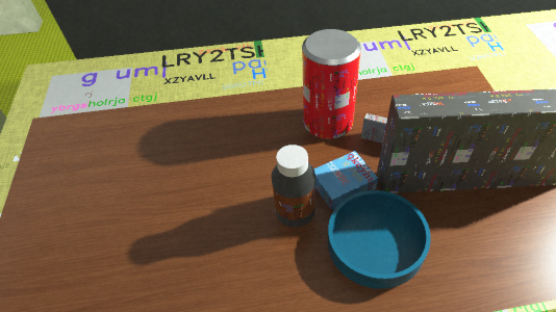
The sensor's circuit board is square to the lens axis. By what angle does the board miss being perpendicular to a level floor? 48°
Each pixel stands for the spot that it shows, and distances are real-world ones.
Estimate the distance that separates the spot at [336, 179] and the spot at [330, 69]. 5 in
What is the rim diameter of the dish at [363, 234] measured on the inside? 4 in
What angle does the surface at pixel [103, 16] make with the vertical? 0°
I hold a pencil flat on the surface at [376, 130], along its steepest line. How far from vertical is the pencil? 0°
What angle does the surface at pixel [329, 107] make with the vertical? 0°
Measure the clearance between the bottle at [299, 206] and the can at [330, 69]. 4 in
